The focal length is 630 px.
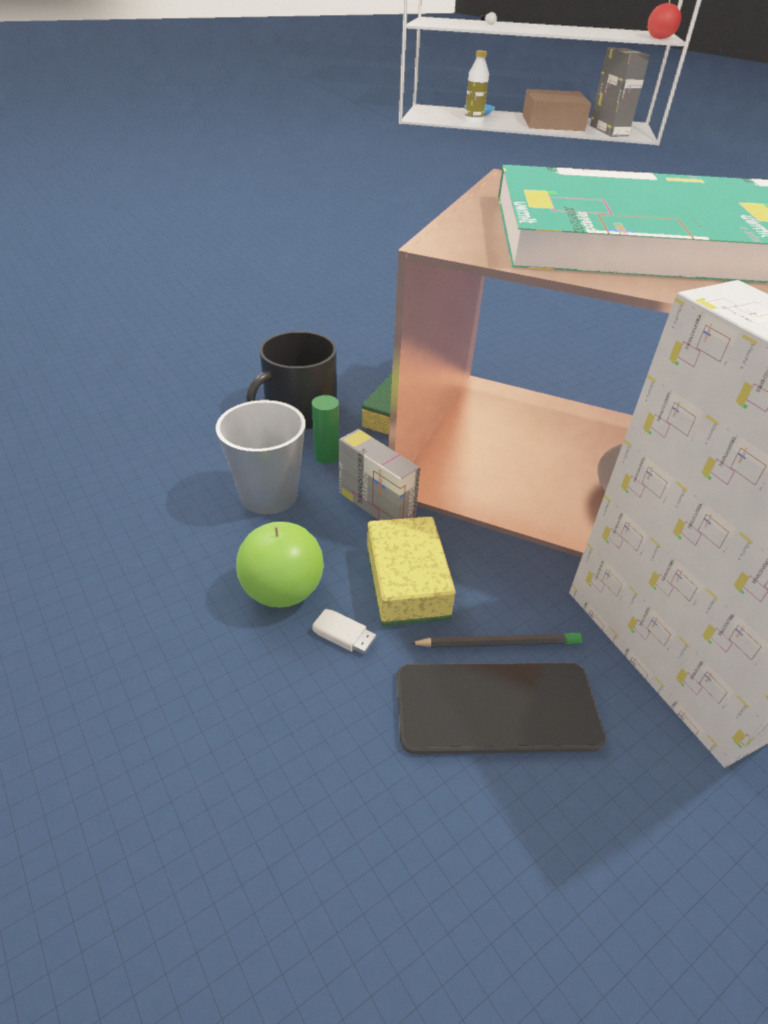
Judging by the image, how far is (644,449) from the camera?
43.8 cm

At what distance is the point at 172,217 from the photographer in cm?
125.9

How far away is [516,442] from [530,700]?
0.335 meters

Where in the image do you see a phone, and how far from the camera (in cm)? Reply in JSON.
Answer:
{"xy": [497, 708], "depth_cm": 47.1}

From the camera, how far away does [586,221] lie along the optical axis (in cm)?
46.6

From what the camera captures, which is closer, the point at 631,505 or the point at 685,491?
the point at 685,491

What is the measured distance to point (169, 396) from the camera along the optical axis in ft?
2.565

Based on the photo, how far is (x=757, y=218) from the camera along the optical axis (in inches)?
19.13

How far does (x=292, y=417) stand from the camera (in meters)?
0.618

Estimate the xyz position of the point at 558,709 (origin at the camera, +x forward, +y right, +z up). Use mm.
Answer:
(472, 131, -148)

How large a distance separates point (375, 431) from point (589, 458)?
0.805 ft

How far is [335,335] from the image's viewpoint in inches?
36.03

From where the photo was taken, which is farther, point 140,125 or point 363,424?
point 140,125

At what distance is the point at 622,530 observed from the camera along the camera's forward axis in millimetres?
481

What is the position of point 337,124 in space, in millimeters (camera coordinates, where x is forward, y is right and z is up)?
(1916, -141, 1178)

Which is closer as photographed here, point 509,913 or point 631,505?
point 509,913

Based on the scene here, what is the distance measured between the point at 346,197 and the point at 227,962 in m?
1.405

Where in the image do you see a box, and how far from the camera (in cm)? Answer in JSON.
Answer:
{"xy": [377, 477], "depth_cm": 59.5}

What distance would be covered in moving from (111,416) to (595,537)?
1.847 ft
